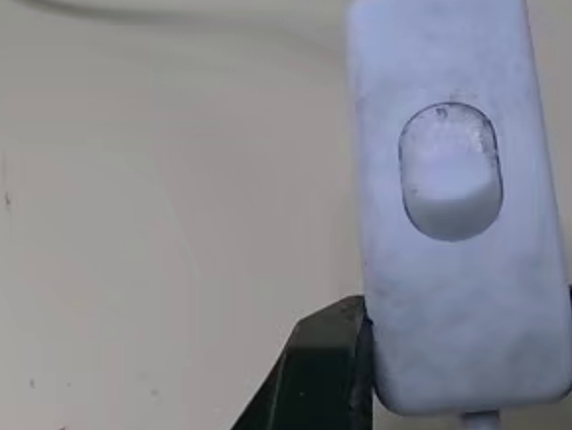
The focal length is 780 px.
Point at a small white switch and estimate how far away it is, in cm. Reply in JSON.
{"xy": [456, 217], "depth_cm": 8.9}
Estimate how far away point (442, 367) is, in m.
0.089
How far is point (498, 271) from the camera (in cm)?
9.0
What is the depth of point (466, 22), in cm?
9.8
